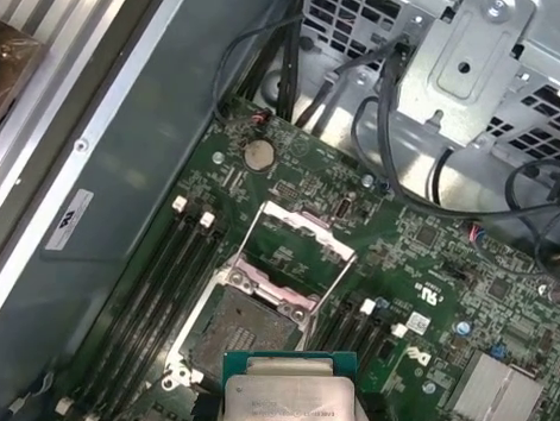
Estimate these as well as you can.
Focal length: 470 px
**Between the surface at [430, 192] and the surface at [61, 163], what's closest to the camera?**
the surface at [61, 163]

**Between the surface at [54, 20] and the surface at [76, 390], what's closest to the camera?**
the surface at [76, 390]

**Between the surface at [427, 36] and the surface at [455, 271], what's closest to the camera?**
the surface at [427, 36]

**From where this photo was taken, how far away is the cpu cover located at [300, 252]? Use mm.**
around 313 mm

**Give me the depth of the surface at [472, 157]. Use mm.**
around 337 mm

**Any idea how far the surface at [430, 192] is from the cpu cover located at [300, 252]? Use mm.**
around 102 mm

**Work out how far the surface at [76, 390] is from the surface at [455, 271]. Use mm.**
around 258 mm

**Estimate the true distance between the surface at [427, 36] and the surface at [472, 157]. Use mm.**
around 122 mm

